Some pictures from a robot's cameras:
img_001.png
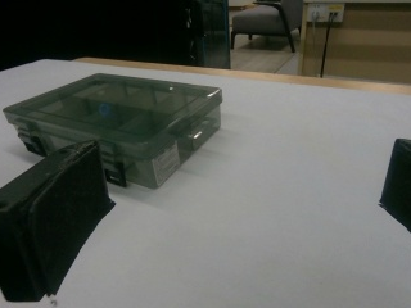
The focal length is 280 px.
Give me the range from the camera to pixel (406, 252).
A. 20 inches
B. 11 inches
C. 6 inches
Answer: C.
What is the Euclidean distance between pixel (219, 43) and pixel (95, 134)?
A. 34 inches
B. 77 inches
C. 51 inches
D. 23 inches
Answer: B.
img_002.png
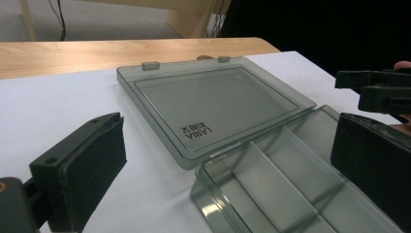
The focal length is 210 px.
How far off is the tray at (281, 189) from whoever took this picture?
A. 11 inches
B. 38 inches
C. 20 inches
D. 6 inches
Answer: D.
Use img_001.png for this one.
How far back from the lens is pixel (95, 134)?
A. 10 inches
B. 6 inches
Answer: A.
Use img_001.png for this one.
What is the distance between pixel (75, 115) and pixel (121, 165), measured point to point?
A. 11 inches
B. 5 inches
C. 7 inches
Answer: B.
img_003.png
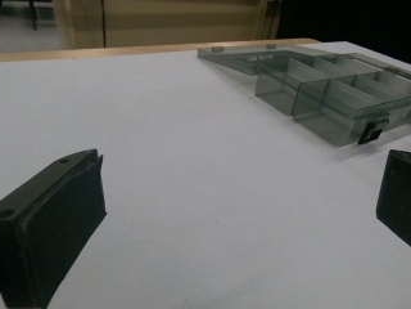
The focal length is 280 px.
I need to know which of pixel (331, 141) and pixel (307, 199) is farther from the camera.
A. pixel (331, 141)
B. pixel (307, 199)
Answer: A.
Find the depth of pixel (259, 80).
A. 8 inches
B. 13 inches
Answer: B.
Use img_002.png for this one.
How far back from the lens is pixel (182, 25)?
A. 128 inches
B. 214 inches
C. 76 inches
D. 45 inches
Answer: C.
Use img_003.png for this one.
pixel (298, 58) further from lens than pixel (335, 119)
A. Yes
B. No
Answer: A.
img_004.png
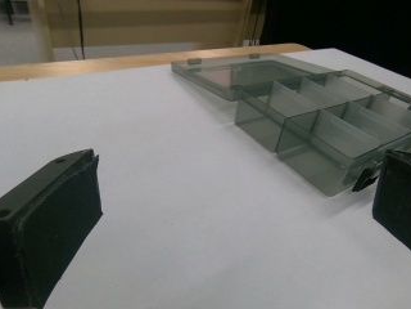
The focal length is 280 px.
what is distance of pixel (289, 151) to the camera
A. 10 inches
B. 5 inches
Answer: A.
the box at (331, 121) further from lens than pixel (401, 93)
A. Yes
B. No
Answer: B.
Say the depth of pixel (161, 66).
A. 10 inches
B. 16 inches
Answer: B.
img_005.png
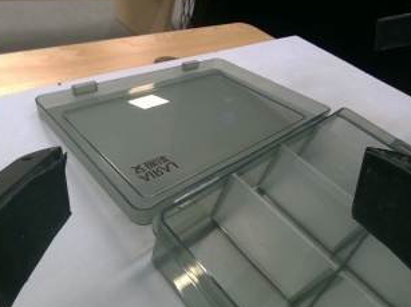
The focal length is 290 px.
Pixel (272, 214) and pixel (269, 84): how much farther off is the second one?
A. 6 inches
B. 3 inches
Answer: A.
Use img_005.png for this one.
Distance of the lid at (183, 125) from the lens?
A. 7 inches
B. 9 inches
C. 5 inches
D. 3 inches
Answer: B.
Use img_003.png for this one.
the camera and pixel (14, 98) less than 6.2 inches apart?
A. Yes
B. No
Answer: B.
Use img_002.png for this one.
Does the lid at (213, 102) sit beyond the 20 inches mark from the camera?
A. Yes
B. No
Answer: B.
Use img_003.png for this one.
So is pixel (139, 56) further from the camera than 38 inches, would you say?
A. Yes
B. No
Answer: B.
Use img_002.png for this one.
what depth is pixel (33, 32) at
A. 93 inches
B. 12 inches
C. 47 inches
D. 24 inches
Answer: C.
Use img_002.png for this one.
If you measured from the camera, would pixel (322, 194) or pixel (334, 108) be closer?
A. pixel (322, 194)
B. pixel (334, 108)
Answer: A.
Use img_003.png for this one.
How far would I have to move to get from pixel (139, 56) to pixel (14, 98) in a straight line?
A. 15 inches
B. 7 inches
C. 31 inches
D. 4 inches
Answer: B.
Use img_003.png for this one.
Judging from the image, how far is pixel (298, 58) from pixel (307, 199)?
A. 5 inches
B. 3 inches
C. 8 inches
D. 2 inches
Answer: C.
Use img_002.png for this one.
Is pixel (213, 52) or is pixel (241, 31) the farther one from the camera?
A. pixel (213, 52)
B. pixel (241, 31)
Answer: B.
